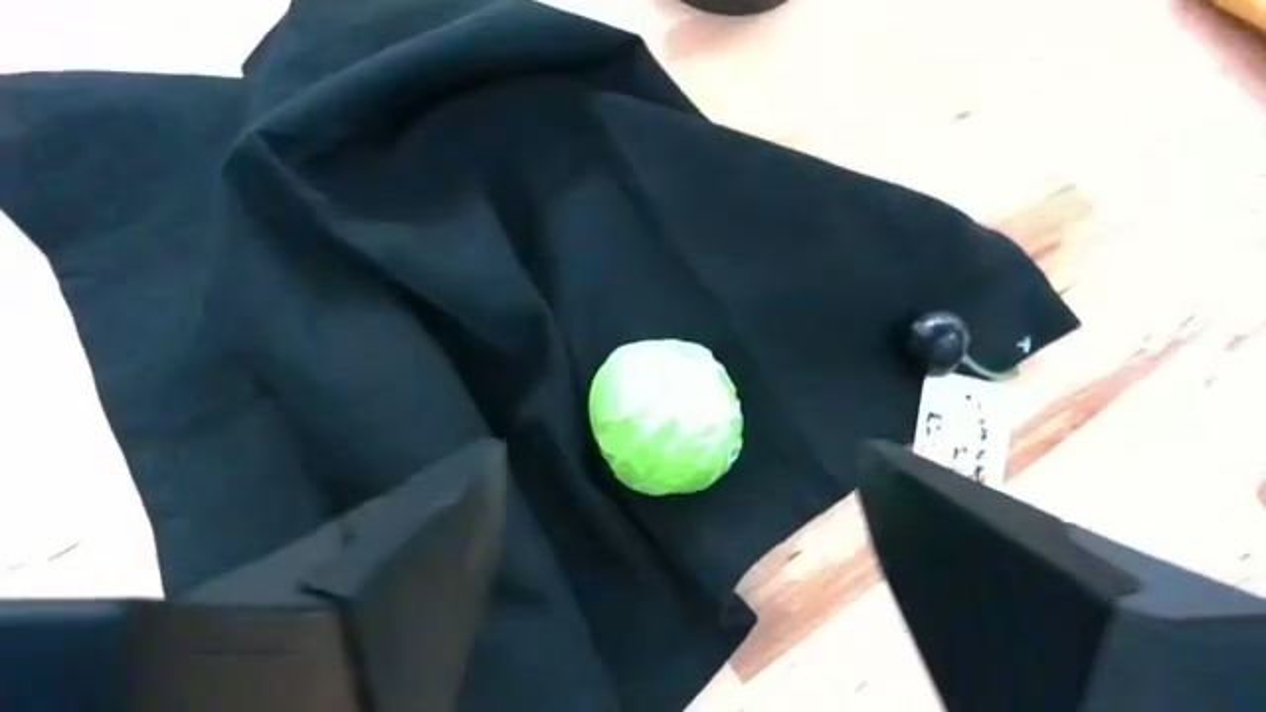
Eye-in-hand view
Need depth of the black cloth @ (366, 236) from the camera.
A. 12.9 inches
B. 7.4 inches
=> B
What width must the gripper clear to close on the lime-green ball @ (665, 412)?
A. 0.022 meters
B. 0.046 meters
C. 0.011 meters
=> B
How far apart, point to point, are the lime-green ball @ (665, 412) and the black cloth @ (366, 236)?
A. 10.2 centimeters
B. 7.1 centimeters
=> A
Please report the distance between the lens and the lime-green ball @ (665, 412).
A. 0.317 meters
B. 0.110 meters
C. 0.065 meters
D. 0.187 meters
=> D
